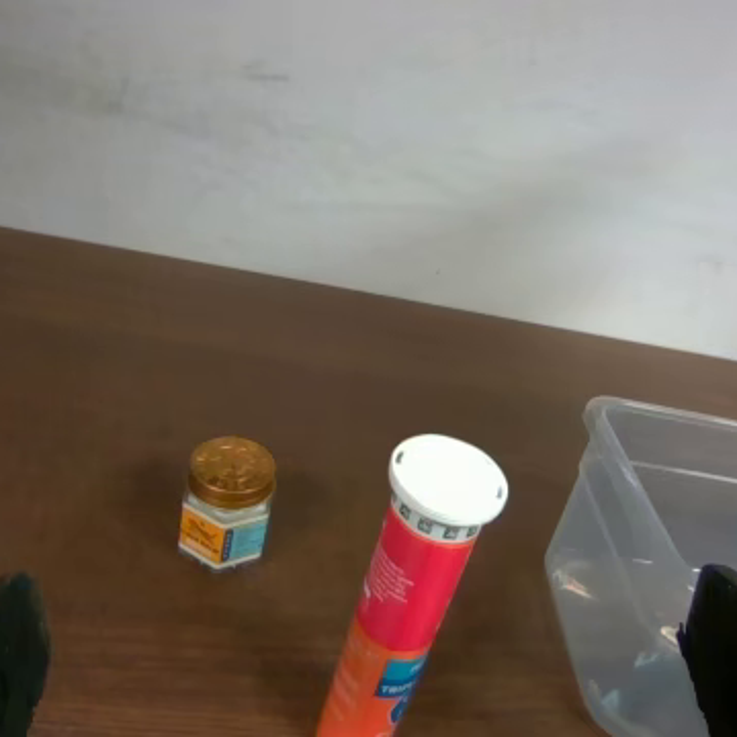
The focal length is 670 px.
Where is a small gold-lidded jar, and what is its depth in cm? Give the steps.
Pixel: (232, 463)
Edge pixels: (217, 568), (237, 439)
Size in pixels = sqrt((237 - 217)**2 + (568 - 439)**2) = 131 px
True size ~ 6.1 cm
Depth = focal length * true size / size in pixels = 670 * 6.1 / 131 = 31.2 cm
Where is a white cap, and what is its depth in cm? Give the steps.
Pixel: (449, 482)
Edge pixels: (390, 461), (504, 499)
Size in pixels = sqrt((504 - 390)**2 + (499 - 461)**2) = 120 px
True size ~ 3.3 cm
Depth = focal length * true size / size in pixels = 670 * 3.3 / 120 = 18.4 cm
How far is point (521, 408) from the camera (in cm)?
51.5
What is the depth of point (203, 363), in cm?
46.8
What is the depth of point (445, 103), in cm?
55.8
